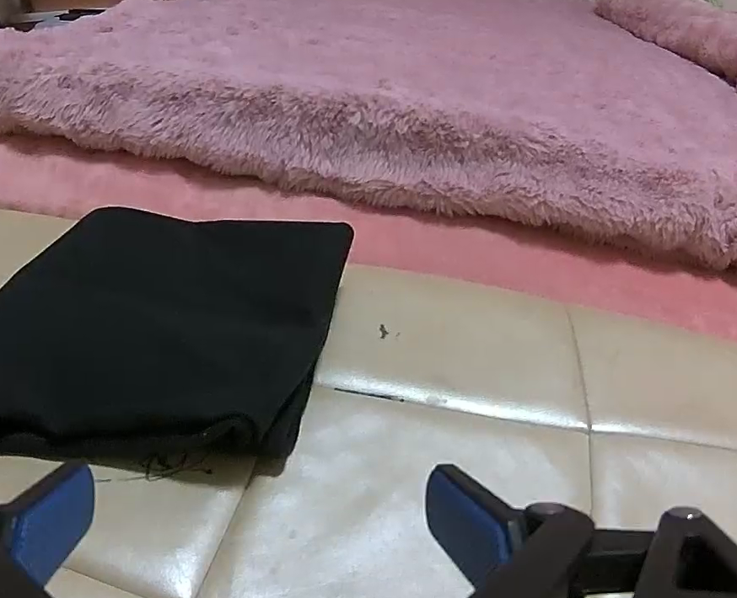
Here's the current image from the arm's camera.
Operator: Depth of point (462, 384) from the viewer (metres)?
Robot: 0.423 m.
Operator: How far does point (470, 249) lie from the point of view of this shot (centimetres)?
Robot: 56.1 cm.
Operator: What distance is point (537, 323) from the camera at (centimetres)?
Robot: 49.0 cm.
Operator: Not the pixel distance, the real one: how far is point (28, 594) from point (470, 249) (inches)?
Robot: 20.6 in.
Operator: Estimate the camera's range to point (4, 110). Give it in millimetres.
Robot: 588 mm.
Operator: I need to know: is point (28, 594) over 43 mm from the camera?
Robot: Yes.
